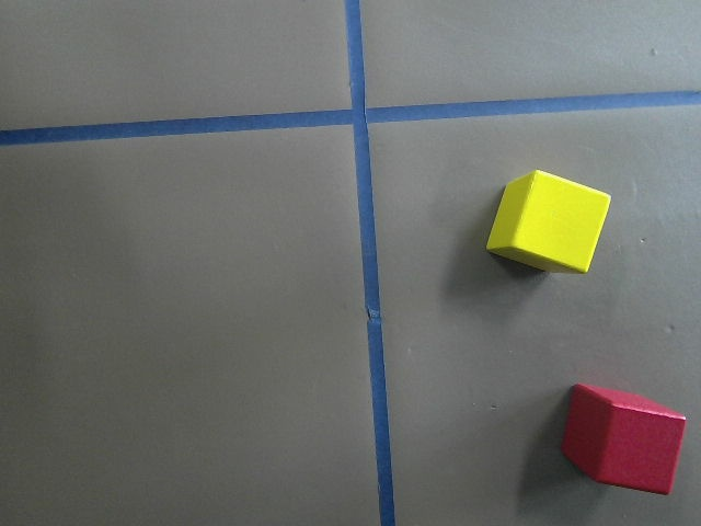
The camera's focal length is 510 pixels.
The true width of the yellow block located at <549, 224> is 2.4 in.
